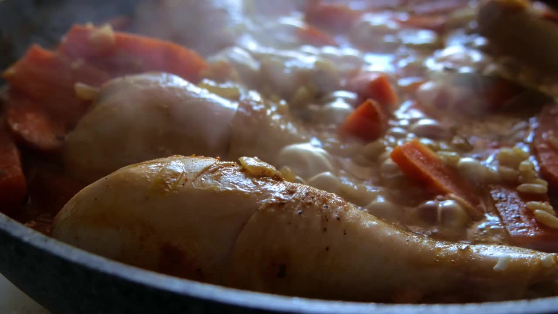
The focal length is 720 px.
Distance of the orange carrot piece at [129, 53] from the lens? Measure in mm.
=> 270 mm
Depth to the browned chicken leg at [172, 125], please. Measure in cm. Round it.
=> 22 cm
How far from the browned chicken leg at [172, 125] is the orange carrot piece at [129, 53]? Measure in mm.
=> 63 mm
